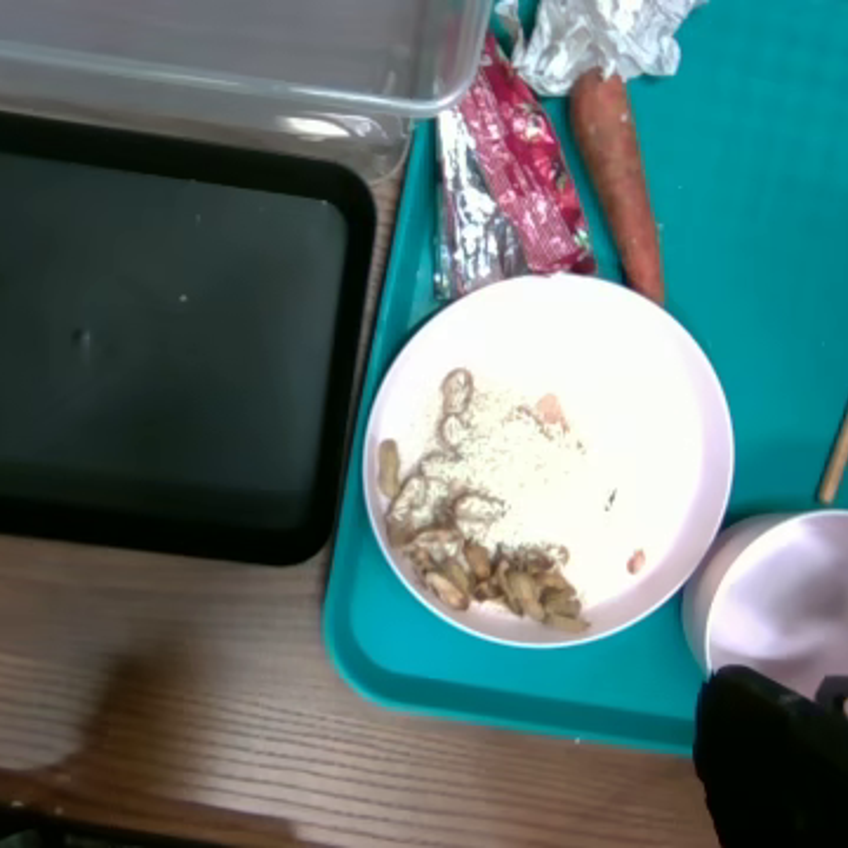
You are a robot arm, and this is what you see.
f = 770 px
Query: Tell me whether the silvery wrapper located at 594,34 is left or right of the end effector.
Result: With the gripper as reference, the silvery wrapper located at 594,34 sits to the right.
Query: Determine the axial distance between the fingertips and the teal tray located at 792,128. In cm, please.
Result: Moving straight along its axis, the tool tip reaches the level of the teal tray located at 792,128 after 34.7 centimetres.
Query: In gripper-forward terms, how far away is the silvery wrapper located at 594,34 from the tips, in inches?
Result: Depth-wise, along the approach, the silvery wrapper located at 594,34 lies in front of the fingers by 12.6 inches.
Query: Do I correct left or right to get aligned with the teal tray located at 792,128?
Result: The side of the gripper that the teal tray located at 792,128 is on is the right.
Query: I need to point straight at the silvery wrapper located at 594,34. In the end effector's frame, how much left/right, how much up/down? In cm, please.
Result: To line the gripper up with the silvery wrapper located at 594,34 in its own frame, it should move 11.8 centimetres to the right and 8.0 centimetres up.
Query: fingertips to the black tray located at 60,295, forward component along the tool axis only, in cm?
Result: Along the tool axis, the black tray located at 60,295 sits beyond the tool tip by 29.4 centimetres.
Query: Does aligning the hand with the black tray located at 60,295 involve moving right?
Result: no
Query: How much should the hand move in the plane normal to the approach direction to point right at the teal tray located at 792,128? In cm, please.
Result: To line the gripper up with the teal tray located at 792,128 in its own frame, it should move 23.4 centimetres to the right and 3.8 centimetres up.
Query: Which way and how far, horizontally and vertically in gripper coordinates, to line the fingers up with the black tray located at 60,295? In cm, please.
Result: Aligning the claw with the black tray located at 60,295 in the gripper frame takes 13.6 centimetres to the left and 3.5 centimetres down.
